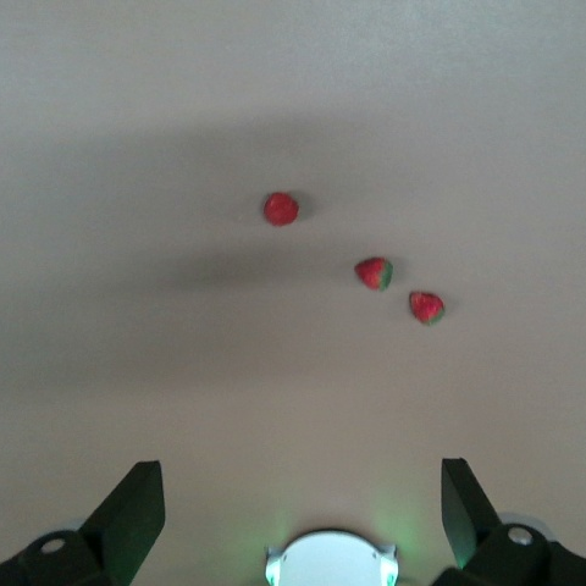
Query: How far does the arm still need to advance before the fingertips are even with the strawberry near 375,271, in millimeters? Answer in JSON.
Result: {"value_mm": 307}
Query: Sideways move to line up with the strawberry near 375,271, please. I need it in millimeters. Answer in JSON. Positive means right.
Result: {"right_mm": 54}
